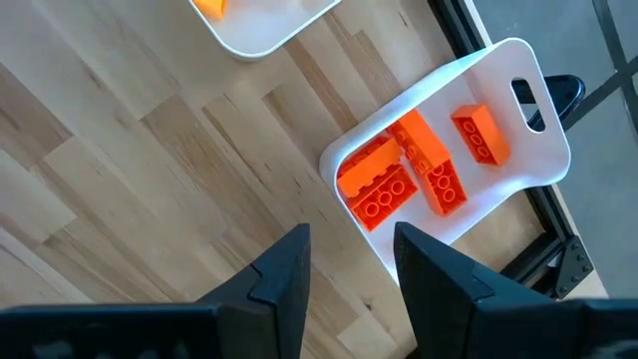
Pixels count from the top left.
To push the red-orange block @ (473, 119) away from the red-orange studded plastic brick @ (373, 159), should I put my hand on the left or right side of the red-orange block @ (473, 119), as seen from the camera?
left
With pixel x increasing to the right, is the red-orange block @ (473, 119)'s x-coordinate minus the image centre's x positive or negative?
positive
